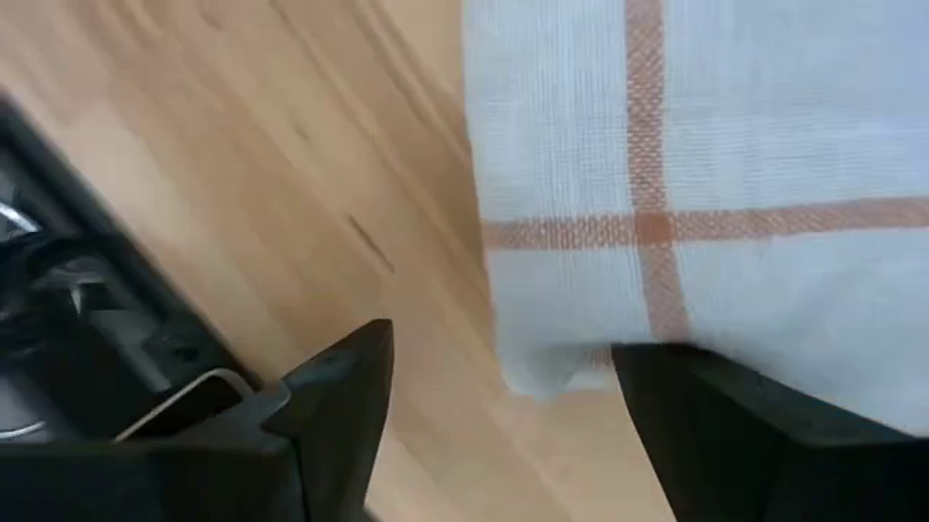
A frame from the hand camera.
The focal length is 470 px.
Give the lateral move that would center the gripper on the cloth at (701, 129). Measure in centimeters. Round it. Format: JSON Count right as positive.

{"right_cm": 3}

